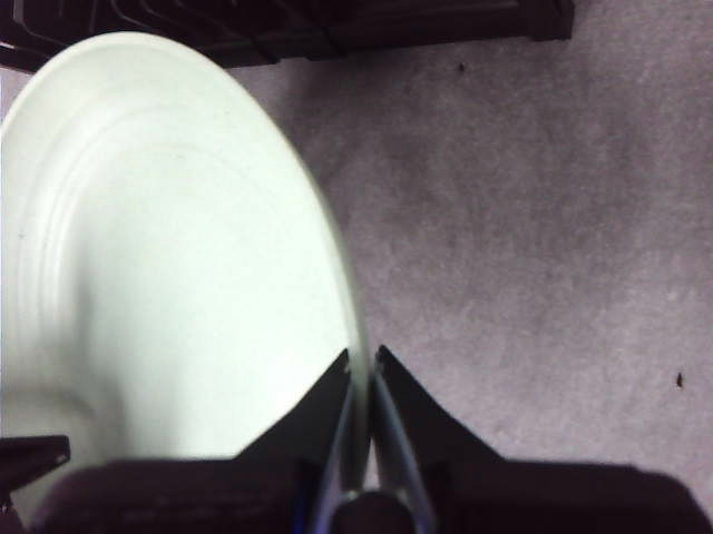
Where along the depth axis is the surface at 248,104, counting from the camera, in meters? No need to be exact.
It's roughly 0.14 m from the lens.
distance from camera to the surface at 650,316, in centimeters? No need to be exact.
Estimated at 20 cm.
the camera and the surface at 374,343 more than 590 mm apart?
no
